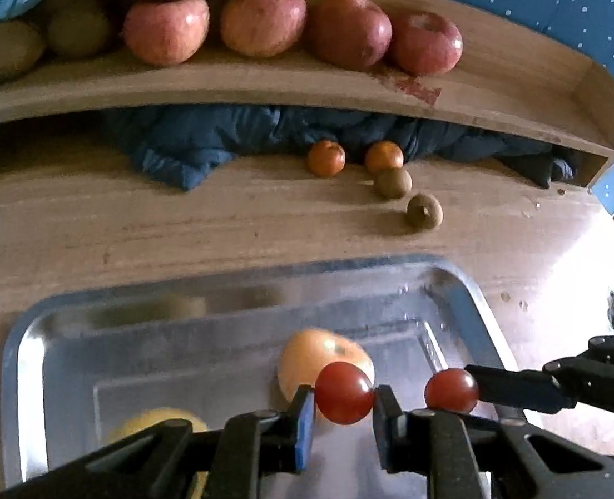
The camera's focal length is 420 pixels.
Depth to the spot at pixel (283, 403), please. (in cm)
20.7
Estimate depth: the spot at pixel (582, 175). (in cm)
42.0
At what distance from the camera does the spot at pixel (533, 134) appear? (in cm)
34.5
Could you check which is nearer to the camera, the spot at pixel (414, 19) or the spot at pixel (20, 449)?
spot at pixel (20, 449)
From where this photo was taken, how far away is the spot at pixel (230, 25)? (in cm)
26.9
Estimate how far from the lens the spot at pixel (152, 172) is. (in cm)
28.5
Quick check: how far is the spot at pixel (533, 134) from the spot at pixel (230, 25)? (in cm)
28.7
